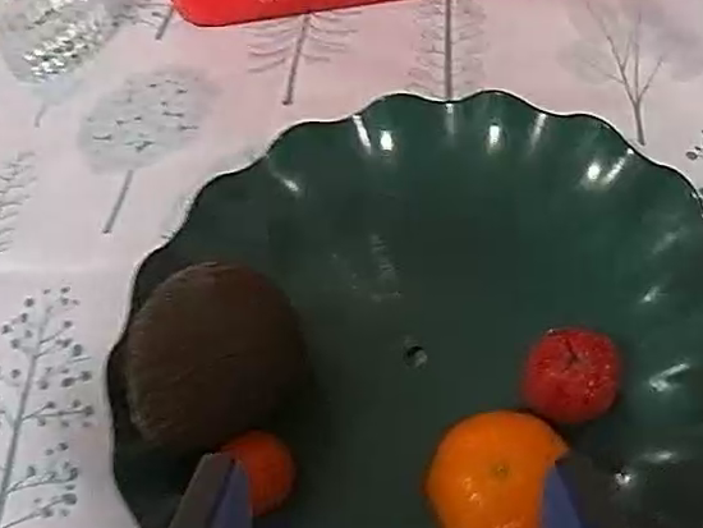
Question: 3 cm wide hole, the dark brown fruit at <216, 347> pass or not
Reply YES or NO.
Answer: NO

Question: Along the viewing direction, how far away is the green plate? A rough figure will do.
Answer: Approximately 32 cm

